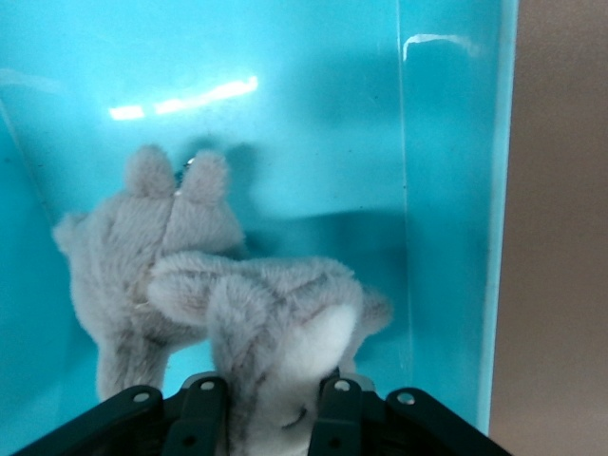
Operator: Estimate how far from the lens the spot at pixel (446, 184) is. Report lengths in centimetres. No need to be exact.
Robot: 15 centimetres
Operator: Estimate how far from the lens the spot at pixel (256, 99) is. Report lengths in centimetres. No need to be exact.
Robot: 19 centimetres
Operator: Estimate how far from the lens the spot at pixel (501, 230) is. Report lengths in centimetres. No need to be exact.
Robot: 11 centimetres
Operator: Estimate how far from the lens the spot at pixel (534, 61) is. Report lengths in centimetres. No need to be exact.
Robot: 18 centimetres
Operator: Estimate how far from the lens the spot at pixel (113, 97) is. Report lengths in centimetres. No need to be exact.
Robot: 20 centimetres
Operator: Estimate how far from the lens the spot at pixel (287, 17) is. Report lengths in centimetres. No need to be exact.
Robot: 18 centimetres
